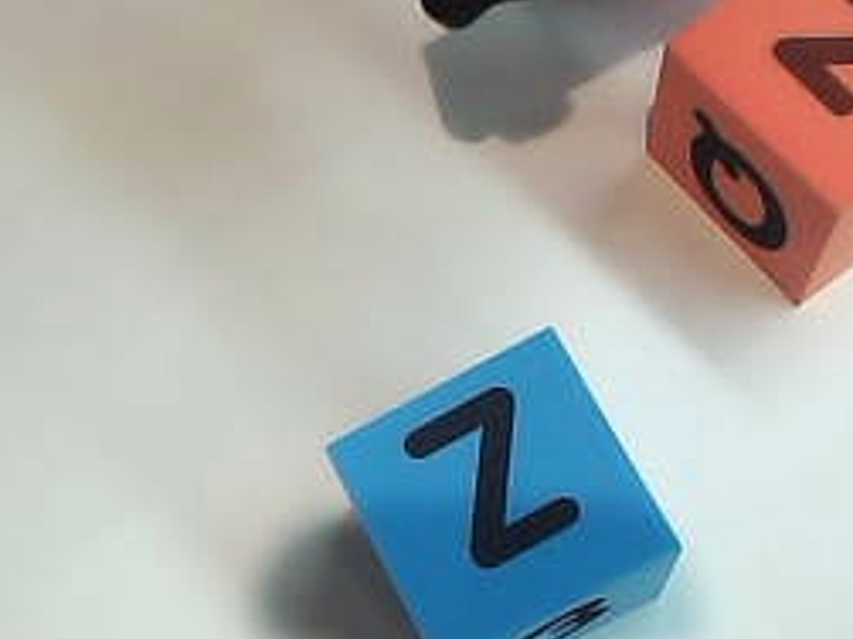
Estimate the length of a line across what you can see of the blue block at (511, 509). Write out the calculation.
Real size ≈ 5.0 cm
Edge pixels: (390, 574), (624, 450)
Size in pixels = sqrt((624 - 390)^2 + (574 - 450)^2) = 265 px
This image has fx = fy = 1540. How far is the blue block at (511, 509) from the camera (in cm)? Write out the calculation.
Distance from the camera = focal length * real size / size in pixels = 1540 * 5.0 / 265 = 29.1 cm
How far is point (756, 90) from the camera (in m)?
0.305
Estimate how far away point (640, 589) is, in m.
0.306
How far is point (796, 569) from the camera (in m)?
0.328
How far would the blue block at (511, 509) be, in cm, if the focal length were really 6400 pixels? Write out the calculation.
Distance from the camera = focal length * real size / size in pixels = 6400 * 5.0 / 265 = 120.8 cm
